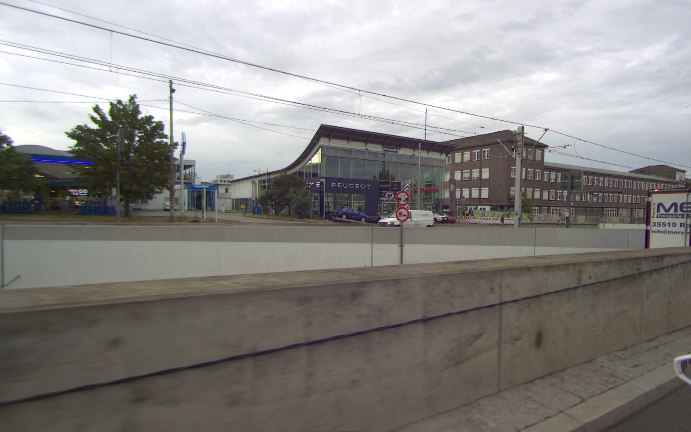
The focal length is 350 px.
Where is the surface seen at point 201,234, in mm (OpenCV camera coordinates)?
(-4313, 434, 10416)

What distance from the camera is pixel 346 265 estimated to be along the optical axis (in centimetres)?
1293

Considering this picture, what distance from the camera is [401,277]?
14.2 meters

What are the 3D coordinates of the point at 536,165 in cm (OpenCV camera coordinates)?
(3901, -1063, 7356)

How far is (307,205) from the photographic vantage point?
140 ft

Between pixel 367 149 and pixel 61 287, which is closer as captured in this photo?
pixel 61 287

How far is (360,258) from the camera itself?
13.2m

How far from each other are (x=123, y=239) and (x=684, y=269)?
1148 cm

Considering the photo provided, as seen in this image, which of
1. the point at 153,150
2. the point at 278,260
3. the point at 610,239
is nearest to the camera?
the point at 278,260

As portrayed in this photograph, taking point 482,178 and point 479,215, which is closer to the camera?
point 479,215

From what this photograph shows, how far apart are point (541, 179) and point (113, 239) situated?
82.9 metres

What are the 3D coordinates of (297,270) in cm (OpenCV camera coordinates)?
(-172, 170, 1199)

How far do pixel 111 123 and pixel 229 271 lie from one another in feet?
87.5

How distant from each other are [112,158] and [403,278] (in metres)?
26.7

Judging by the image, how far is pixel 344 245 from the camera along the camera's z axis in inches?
507

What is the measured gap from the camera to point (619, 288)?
383 centimetres

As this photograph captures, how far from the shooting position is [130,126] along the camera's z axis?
32863 millimetres

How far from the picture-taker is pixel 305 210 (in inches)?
1684

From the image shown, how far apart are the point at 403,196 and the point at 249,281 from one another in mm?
6588

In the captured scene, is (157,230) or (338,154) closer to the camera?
(157,230)

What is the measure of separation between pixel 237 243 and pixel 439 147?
170ft

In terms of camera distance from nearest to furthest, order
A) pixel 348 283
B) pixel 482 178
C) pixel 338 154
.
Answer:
pixel 348 283, pixel 338 154, pixel 482 178

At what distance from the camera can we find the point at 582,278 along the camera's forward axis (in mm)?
3424
